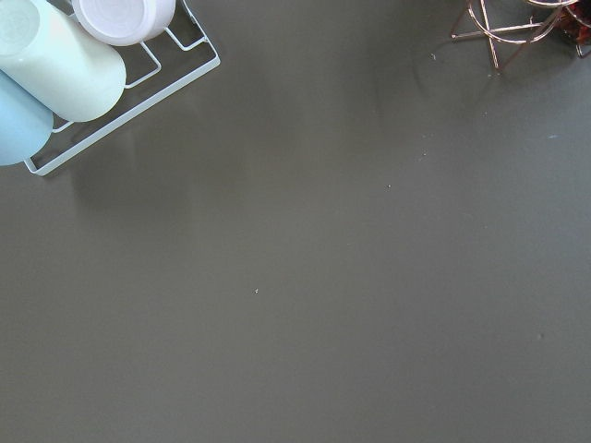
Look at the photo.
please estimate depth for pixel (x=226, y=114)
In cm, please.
44.7 cm
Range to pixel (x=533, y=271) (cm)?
42.1 cm
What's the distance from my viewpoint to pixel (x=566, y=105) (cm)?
43.8 cm
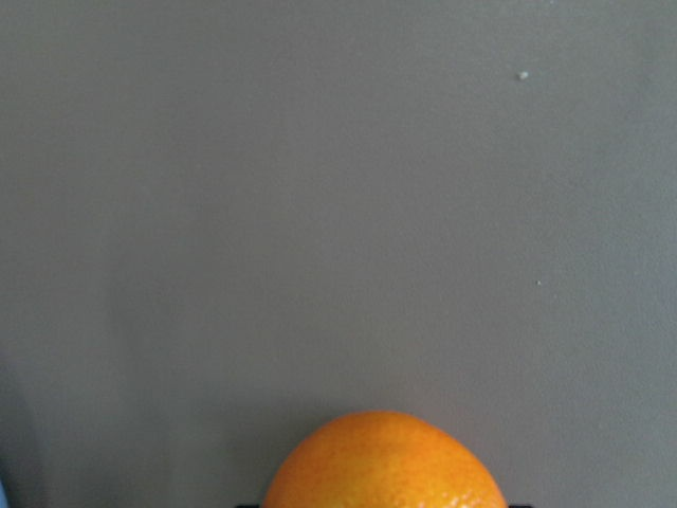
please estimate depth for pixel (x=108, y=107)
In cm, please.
18.2 cm
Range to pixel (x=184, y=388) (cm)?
17.9 cm
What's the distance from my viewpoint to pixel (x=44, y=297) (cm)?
18.3 cm
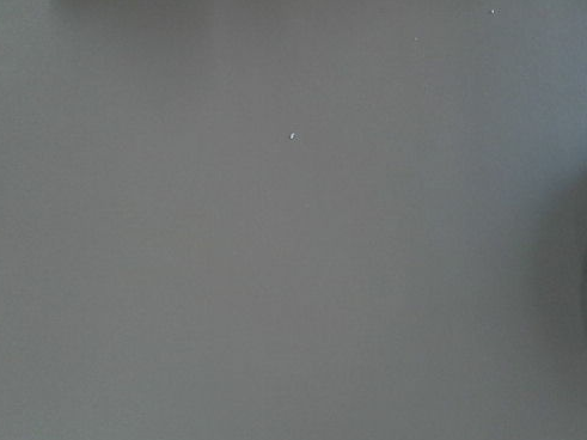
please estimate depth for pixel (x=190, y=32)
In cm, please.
40.1 cm
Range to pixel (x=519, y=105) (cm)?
40.2 cm
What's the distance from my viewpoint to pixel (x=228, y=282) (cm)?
38.5 cm
